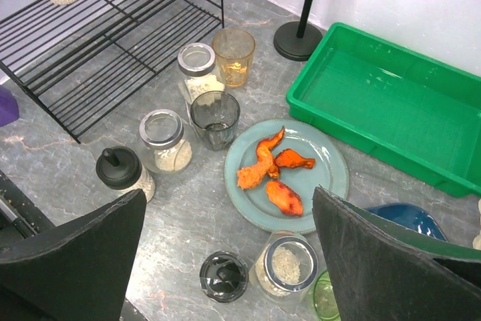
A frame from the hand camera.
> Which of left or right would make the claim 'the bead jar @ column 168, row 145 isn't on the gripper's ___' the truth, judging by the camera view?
right
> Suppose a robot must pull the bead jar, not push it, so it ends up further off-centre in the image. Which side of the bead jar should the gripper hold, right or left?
left
